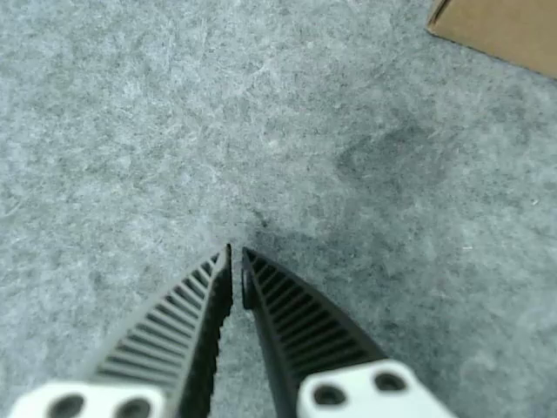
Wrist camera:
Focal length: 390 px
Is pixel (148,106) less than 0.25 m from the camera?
Yes.
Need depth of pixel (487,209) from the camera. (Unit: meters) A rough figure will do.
0.16
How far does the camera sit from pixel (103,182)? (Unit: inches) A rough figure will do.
7
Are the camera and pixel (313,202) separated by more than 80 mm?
Yes.
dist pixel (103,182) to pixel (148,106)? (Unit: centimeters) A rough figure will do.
4
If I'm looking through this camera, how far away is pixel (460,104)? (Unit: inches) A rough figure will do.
7
